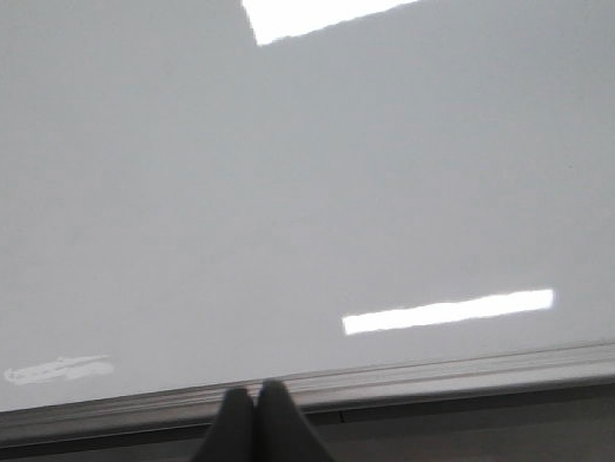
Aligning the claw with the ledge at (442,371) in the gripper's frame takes 0.097 m to the right and 0.084 m down.
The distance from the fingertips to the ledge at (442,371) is 0.207 m.
